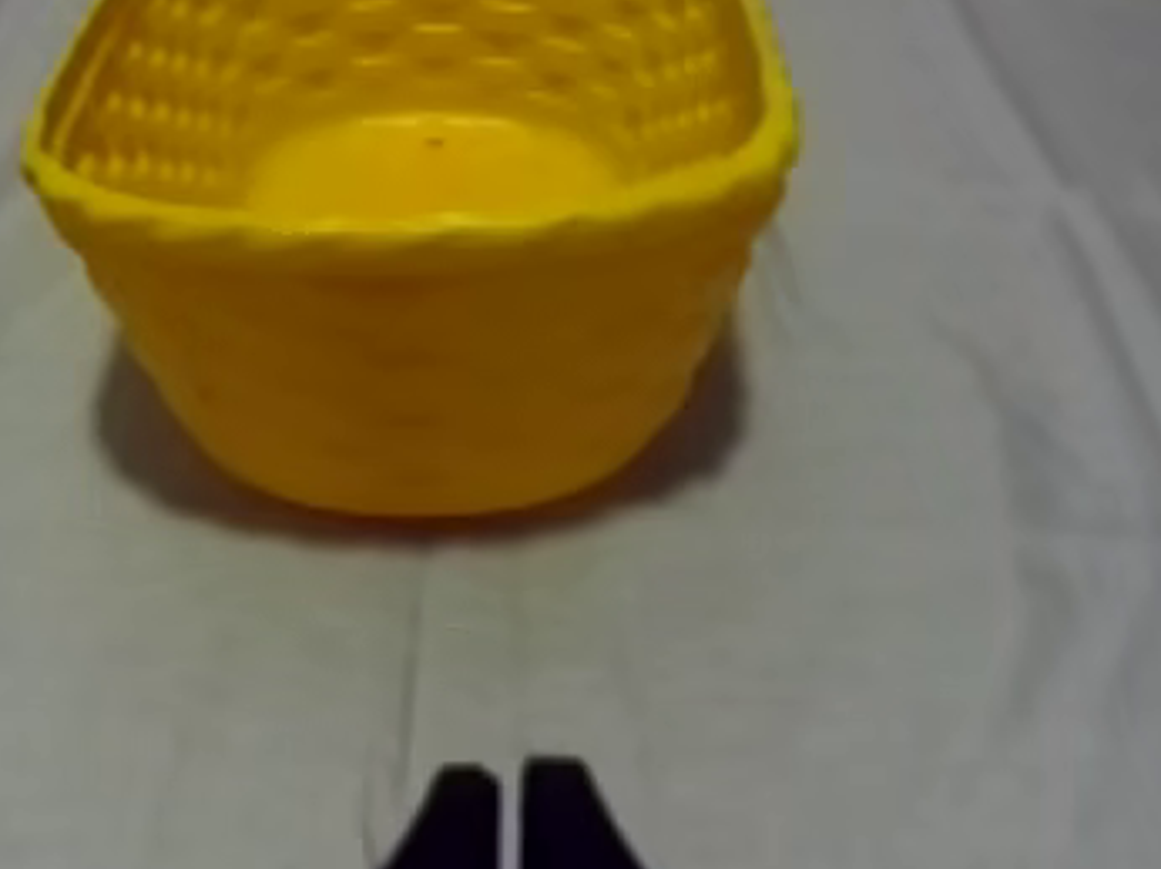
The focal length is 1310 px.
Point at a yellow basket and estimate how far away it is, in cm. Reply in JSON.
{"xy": [411, 145], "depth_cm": 44.8}
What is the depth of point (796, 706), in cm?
30.4
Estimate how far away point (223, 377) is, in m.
0.29
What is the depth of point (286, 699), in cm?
29.8
